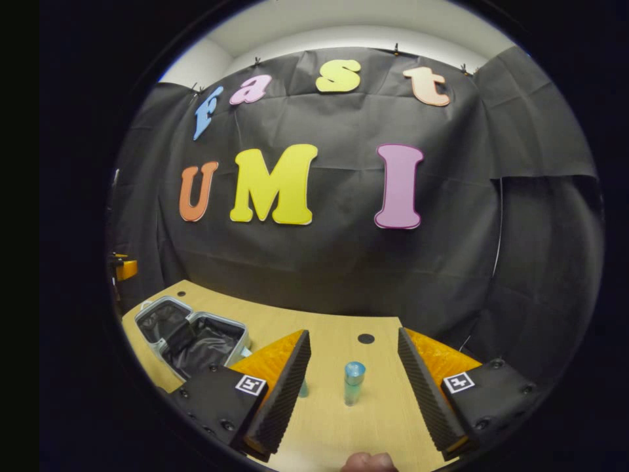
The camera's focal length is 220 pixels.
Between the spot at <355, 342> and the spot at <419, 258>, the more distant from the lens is the spot at <419, 258>.
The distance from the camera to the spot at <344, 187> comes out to 738 mm.
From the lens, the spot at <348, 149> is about 720 mm away.
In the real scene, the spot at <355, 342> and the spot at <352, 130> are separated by 851 mm, point to point.
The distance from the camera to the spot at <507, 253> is 618 mm.
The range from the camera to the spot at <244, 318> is 754 mm.
